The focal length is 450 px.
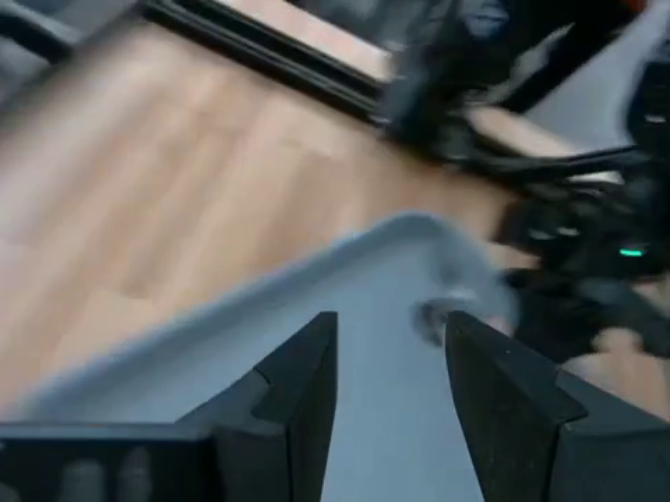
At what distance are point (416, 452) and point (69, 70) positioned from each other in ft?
1.60

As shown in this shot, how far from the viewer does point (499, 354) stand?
0.08 metres

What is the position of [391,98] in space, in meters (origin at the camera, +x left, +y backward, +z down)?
(-0.073, -0.577, -0.196)

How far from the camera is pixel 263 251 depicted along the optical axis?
16.52 inches

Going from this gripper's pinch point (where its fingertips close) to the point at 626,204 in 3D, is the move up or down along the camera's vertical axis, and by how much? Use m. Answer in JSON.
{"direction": "up", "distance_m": 0.054}

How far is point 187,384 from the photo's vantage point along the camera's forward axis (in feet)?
1.09

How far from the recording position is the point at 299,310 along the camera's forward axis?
15.64 inches

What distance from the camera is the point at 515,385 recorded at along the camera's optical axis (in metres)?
0.07

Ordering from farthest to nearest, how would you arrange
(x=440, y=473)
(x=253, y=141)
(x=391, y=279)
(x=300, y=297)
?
(x=253, y=141) > (x=391, y=279) > (x=300, y=297) > (x=440, y=473)

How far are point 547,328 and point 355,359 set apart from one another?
0.16 metres

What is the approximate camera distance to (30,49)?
431 millimetres

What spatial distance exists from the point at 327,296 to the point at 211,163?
17.9cm

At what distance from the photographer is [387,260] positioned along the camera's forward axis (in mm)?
461

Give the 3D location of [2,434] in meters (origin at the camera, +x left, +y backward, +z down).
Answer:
(0.025, -0.035, 0.014)

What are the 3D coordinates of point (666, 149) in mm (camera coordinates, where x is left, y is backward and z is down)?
(-225, -294, -69)

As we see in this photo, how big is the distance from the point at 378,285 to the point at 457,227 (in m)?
0.12

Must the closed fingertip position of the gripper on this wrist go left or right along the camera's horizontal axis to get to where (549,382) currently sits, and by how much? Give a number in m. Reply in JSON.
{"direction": "right", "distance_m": 0.018}

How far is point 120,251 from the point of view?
375 mm

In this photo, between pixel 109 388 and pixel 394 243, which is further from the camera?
pixel 394 243

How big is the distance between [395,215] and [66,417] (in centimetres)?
32.7

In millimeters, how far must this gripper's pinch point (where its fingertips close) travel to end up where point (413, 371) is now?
308

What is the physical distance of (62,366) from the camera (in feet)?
1.04

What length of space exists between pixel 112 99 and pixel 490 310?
0.44 meters

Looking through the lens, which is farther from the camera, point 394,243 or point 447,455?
point 394,243

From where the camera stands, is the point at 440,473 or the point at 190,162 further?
the point at 190,162

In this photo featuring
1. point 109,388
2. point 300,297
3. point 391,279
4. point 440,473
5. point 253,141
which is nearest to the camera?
point 109,388

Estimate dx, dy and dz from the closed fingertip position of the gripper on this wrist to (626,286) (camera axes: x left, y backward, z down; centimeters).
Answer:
(-15.6, -14.8, 0.1)
